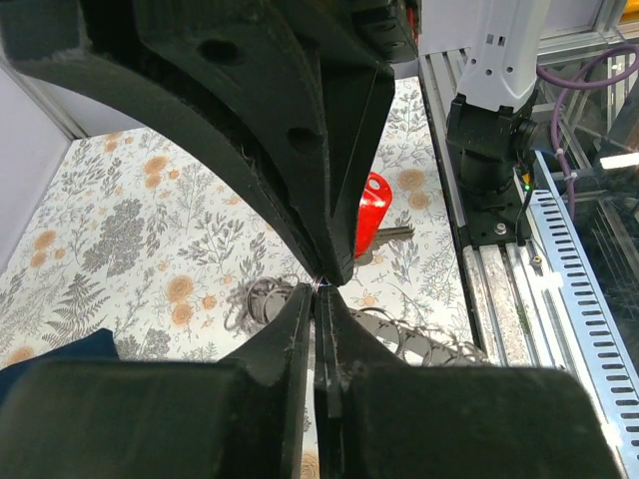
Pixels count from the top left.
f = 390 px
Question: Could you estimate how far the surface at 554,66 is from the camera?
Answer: 65.3cm

